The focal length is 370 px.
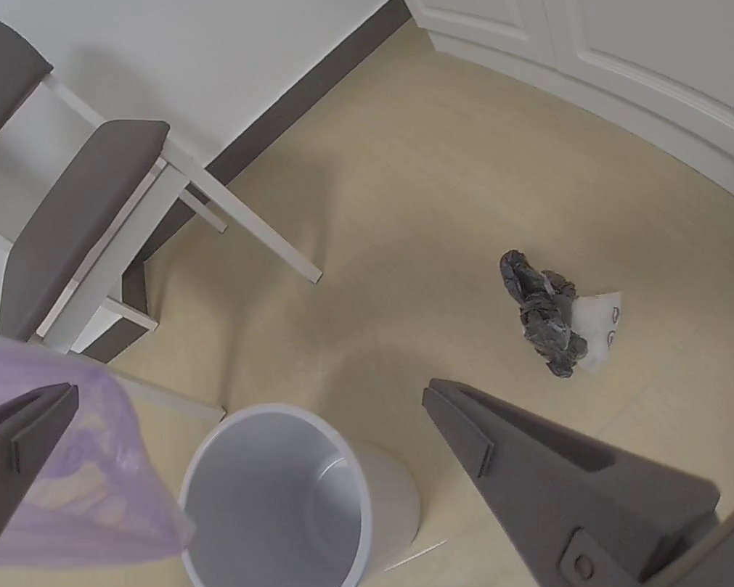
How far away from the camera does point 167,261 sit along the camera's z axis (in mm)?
1002

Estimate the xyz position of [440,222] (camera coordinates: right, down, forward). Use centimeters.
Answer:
(13.3, -12.2, 68.1)

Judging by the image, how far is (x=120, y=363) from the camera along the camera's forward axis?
89.8 centimetres

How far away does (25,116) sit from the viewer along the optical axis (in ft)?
1.90

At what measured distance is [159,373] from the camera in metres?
0.82

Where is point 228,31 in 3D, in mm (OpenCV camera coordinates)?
(-312, -641, 731)

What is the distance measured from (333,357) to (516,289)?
1.129ft

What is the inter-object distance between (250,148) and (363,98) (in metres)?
0.35

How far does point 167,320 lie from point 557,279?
861 millimetres

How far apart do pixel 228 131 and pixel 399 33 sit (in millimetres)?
596

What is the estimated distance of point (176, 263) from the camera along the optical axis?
38.49 inches

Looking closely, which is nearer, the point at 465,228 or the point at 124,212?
the point at 124,212

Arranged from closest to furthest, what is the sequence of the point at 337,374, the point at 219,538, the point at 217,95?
the point at 219,538 → the point at 337,374 → the point at 217,95

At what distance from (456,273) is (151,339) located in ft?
2.49

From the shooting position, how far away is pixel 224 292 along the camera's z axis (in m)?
0.84

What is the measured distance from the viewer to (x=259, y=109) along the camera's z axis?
92.3 cm

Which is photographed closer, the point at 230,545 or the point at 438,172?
the point at 230,545

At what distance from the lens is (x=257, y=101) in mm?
903

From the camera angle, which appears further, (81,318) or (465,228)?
(465,228)

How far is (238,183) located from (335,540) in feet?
2.94

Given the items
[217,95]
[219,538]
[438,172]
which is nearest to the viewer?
[219,538]

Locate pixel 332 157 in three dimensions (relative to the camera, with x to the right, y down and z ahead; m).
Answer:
(-0.073, -0.324, 0.872)

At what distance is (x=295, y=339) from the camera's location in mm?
712
